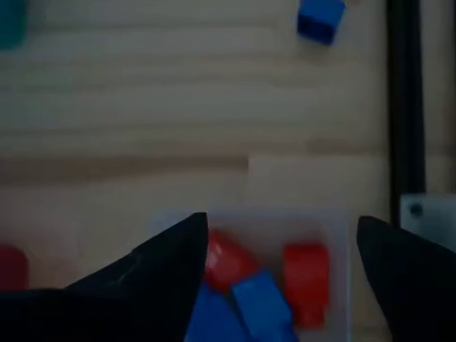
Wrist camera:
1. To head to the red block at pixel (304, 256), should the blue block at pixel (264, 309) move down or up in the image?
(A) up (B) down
A
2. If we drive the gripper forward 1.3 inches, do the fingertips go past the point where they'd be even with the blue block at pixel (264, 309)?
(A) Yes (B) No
B
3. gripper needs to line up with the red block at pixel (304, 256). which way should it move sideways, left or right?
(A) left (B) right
B
